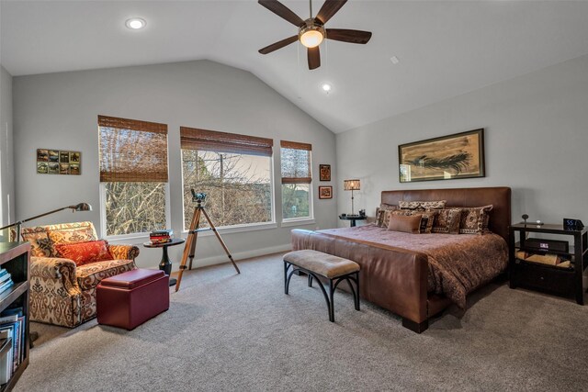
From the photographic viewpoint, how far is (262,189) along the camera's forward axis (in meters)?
5.04

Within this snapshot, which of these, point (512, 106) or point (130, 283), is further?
point (512, 106)

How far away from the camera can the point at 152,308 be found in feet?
7.98

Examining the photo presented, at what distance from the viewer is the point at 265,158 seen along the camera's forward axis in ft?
16.6

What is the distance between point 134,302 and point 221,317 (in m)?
0.79

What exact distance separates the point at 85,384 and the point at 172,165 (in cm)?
298

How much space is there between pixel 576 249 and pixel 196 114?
16.9ft

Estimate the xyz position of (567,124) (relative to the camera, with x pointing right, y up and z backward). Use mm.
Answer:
(3277, 859, -3021)

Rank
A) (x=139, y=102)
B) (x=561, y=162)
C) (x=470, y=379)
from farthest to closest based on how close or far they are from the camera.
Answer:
(x=139, y=102) > (x=561, y=162) > (x=470, y=379)

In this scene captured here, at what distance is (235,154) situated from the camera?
4711 millimetres

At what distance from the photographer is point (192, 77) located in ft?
13.8

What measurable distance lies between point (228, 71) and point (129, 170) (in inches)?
96.1

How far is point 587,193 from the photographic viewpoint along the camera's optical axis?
290 cm

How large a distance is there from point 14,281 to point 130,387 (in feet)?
3.89

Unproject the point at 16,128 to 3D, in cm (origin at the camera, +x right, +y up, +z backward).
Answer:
(-322, 79, -293)

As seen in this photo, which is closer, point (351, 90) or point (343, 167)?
point (351, 90)

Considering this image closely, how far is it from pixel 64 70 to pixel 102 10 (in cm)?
142

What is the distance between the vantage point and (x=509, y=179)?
11.4ft

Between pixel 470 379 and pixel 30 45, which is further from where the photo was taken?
pixel 30 45

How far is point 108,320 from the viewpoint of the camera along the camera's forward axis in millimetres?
2307

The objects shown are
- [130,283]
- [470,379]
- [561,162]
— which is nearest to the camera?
[470,379]

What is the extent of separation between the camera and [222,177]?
15.2ft

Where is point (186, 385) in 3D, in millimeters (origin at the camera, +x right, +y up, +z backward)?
(-677, -1187, -1581)
